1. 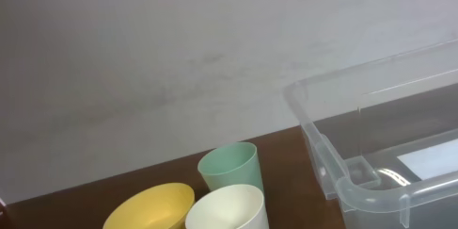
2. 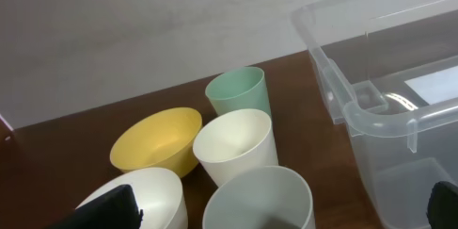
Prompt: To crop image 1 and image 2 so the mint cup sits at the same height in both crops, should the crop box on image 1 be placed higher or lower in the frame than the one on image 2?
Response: Lower

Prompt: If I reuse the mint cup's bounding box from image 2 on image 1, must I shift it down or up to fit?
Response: Down

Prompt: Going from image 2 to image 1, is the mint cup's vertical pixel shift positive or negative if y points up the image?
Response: Negative

